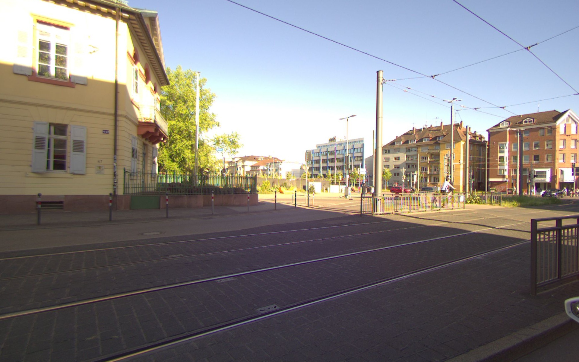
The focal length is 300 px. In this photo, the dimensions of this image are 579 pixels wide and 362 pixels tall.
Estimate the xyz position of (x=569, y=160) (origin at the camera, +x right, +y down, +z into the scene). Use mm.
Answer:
(64654, -4979, 69074)

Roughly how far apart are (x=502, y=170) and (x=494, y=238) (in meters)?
70.6

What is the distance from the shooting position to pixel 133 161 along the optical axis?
52.2ft

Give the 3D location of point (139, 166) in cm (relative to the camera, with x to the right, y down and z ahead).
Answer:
(-900, -96, 1755)

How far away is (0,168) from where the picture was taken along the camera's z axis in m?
11.7

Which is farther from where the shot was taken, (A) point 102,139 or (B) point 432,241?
(A) point 102,139

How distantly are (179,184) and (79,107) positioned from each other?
5.51 meters

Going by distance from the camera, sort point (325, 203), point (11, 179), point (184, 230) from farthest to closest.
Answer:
point (325, 203)
point (11, 179)
point (184, 230)

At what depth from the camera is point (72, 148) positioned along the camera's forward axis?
12.9 meters

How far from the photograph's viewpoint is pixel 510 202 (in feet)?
70.9

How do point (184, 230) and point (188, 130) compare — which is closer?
point (184, 230)

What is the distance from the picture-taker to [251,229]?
857cm

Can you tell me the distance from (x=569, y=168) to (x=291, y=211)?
8443cm

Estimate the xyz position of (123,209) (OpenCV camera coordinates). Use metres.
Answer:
(-7.49, 1.15, 13.25)

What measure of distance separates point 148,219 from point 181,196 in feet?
14.7

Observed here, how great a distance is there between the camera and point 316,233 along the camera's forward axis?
8038mm

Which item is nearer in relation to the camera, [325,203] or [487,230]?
[487,230]

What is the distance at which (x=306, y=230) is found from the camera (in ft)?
27.8

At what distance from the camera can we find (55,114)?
12595 mm

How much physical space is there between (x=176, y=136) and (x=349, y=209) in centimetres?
4285

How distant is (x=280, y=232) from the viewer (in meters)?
8.15

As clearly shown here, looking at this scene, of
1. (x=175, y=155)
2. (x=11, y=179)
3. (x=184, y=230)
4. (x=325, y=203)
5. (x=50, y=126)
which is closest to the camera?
(x=184, y=230)

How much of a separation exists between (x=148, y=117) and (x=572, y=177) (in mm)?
92797
